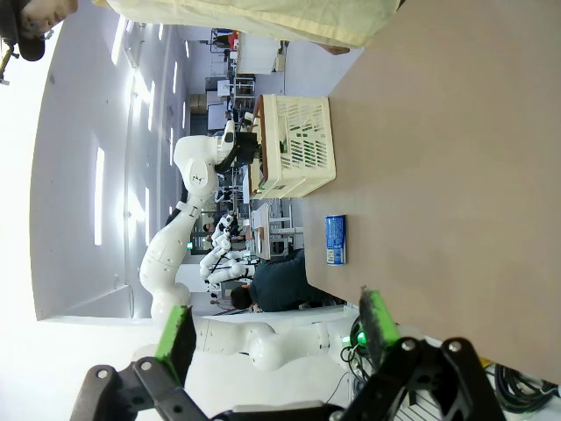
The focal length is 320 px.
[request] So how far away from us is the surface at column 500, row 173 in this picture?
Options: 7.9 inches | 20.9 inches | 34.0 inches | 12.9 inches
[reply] 12.9 inches
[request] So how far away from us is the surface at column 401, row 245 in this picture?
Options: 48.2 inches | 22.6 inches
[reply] 22.6 inches
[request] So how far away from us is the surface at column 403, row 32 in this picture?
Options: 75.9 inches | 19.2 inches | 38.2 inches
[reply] 19.2 inches
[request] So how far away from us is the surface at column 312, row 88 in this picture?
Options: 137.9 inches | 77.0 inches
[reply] 137.9 inches
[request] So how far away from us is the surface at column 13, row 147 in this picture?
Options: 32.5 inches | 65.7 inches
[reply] 65.7 inches
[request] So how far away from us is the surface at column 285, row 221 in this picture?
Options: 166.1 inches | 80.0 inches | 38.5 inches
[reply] 166.1 inches
